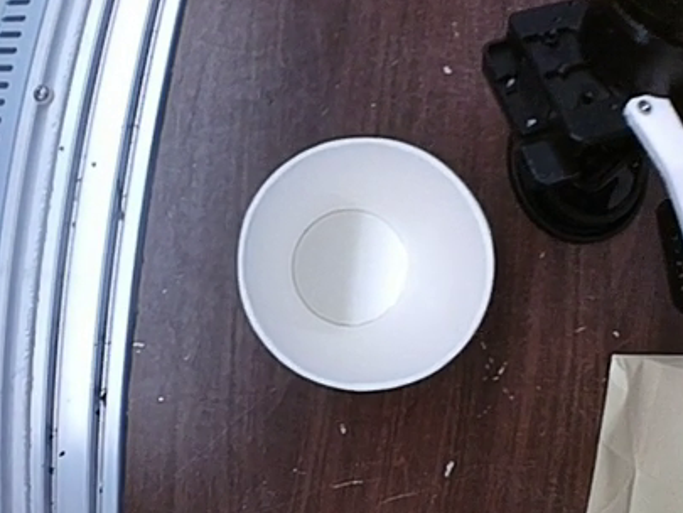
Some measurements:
does the spot at pixel (422, 446) exceed 20 centimetres in distance from the camera
Answer: yes
What distance separates the spot at pixel (2, 46) from the camera?
Answer: 29.4 centimetres
How far back from the lens is the spot at pixel (494, 228)?
Answer: 30.7 centimetres
From the camera, how far is the spot at pixel (439, 385)?
Answer: 30.3 centimetres
How far apart are the spot at pixel (500, 152) and the spot at pixel (58, 334) in real space, point to point?
Answer: 27.0 centimetres
For this image, determine the depth of the spot at pixel (500, 152).
Answer: 30.9 centimetres
What is the distance between the camera and the spot at pixel (58, 334)?
Answer: 29.7 centimetres
